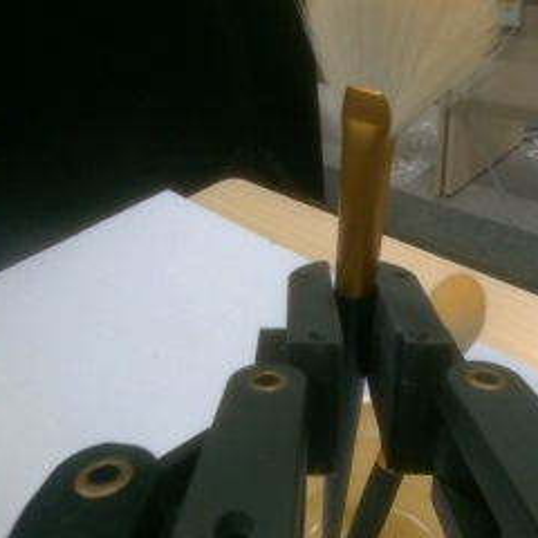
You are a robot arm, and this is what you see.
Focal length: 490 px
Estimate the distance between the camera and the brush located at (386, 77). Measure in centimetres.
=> 8 centimeters
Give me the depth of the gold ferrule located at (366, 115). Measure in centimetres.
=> 8 centimeters
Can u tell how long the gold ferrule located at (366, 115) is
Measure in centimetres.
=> 4 centimeters
